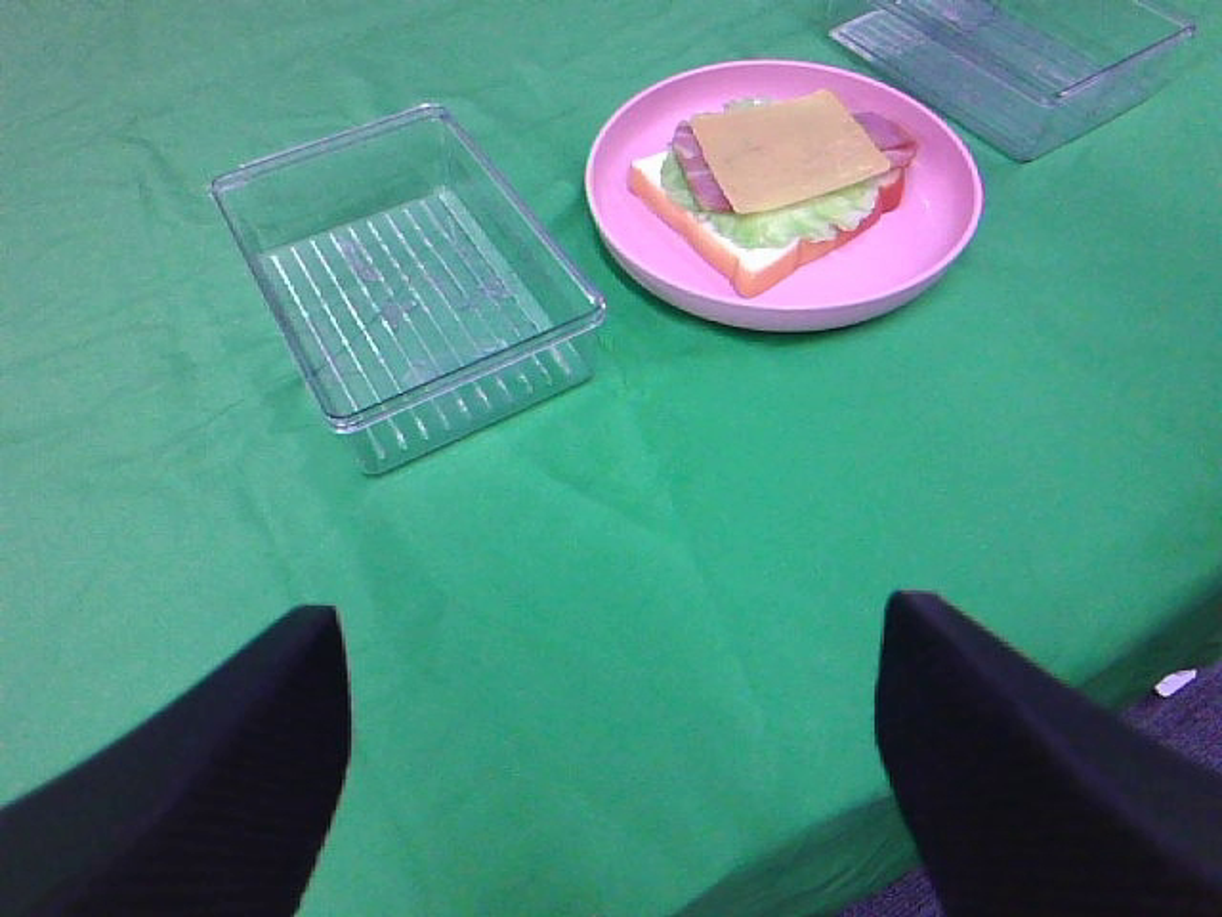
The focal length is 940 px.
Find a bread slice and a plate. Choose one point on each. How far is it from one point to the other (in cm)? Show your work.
Bread slice: pixel (753, 268), depth ≈ 47.8 cm
Plate: pixel (884, 268), depth ≈ 49.9 cm
Difference across the image ≈ 7.3 cm
Depth difference = 49.9 - 47.8 = 2.1 cm
Distance = sqrt(difference across the image^2 + depth difference^2) = sqrt(7.3^2 + 2.1^2) = 7.6 cm
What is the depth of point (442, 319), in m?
0.49
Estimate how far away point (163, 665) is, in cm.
37.7
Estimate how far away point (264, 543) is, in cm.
41.0
